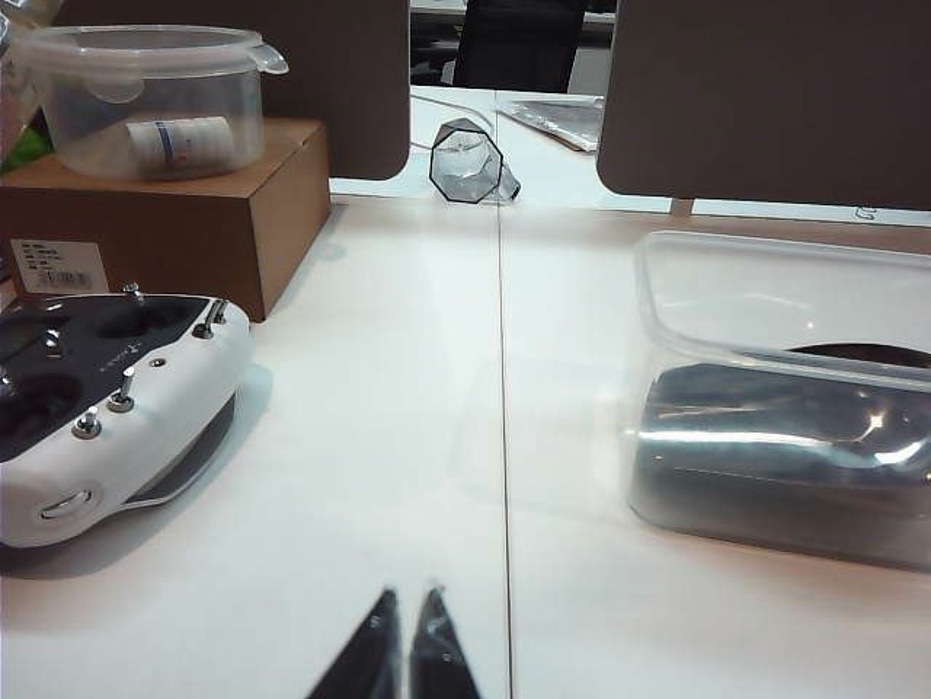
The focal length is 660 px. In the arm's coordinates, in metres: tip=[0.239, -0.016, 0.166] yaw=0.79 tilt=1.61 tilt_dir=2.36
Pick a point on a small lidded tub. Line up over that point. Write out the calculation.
Small lidded tub: pixel (141, 95)
Spot straight below the gripper: below the picture
Gap right in the picture ≈ -0.198 m
Gap up in the picture ≈ 0.362 m
Picture right, in the arm's axes = (cos(yaw), sin(yaw)) = (cos(0.79), sin(0.79)) = (0.704, 0.710)
Picture up, in the arm's axes = (-sin(yaw), cos(yaw)) = (-0.710, 0.704)
Move = gap right × picture right + gap up × picture up = -0.198 × (0.704, 0.710) + 0.362 × (-0.710, 0.704) = (-0.396, 0.114) m
Goal = tip + move = (0.239, -0.016) + (-0.396, 0.114) = (-0.157, 0.098) m
Length of the move = √((-0.396)² + 0.114²) = 0.412 m
Already lined up (within 0.02 m)? 0.412 ≥ 0.02, so no
